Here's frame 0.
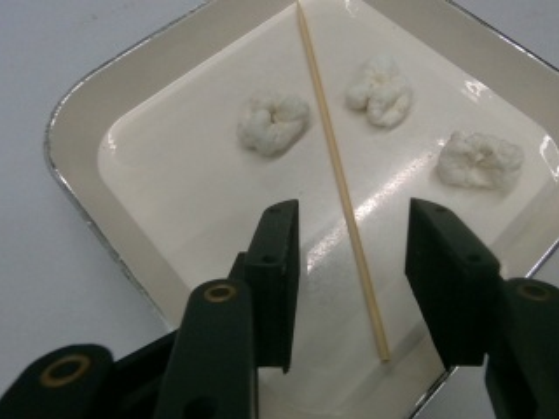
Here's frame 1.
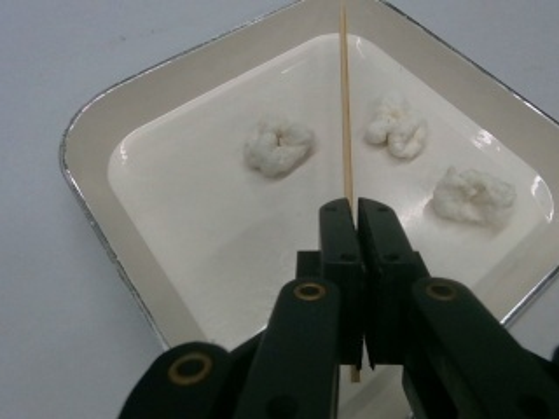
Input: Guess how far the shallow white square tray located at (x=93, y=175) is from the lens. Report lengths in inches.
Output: 5.6
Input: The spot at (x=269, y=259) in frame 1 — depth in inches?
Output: 5.1
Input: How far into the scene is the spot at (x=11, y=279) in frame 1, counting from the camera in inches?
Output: 5.3
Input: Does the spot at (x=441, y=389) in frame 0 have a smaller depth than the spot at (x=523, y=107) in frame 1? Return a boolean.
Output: true
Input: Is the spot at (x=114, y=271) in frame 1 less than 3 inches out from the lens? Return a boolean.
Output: false
